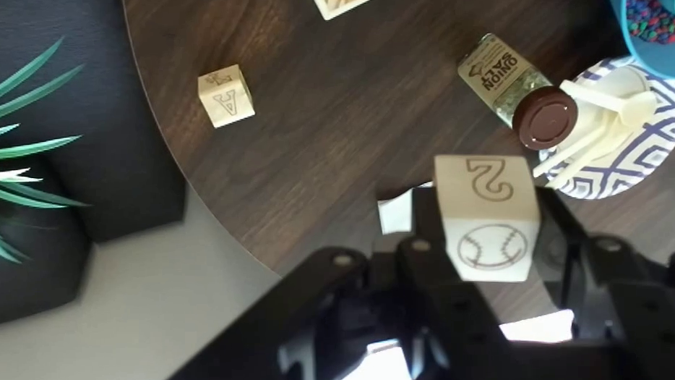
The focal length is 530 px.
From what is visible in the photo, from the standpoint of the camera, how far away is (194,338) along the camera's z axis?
1.060 meters

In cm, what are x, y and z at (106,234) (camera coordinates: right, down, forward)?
(-51.5, 9.9, 125.1)

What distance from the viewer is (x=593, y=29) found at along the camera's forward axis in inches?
17.11

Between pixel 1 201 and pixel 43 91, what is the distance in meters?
0.201

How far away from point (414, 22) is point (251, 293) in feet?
2.735

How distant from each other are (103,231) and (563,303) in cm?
124.8

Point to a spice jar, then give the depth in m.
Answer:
[519,92], 0.359 m

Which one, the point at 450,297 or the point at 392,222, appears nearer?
the point at 450,297

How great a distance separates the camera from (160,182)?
122.1 cm

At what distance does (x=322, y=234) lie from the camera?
50.7cm

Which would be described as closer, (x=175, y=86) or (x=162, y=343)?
(x=175, y=86)

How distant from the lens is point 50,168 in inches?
43.51

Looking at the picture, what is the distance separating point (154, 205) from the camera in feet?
4.110

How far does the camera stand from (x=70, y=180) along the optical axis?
113.9 centimetres

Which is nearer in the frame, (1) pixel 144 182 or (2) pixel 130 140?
(2) pixel 130 140

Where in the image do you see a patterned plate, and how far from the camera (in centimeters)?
(649, 142), 47.0 centimeters

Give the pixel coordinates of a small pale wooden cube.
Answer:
[489,218]

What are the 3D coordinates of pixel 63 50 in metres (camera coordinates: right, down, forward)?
(-0.480, -0.247, 0.973)

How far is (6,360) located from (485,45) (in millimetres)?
1100

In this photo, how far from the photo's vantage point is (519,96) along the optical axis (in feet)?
1.174
